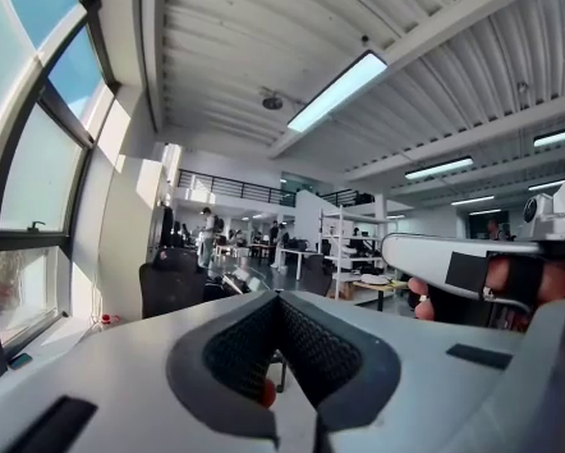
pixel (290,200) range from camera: 4872 millimetres
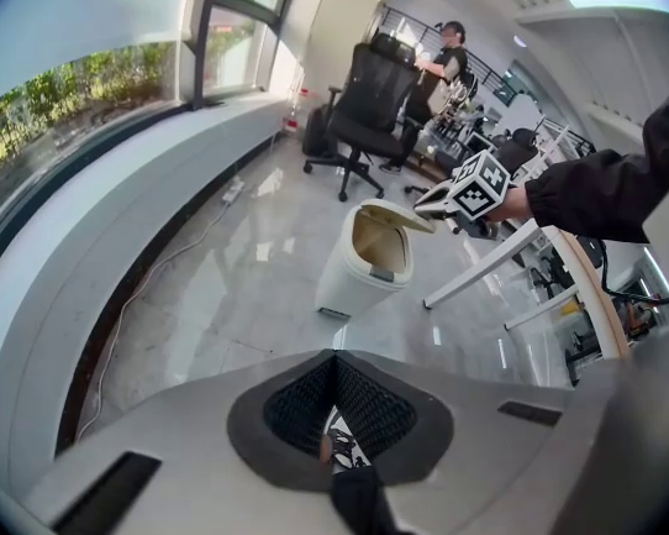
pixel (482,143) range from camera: 3190 millimetres
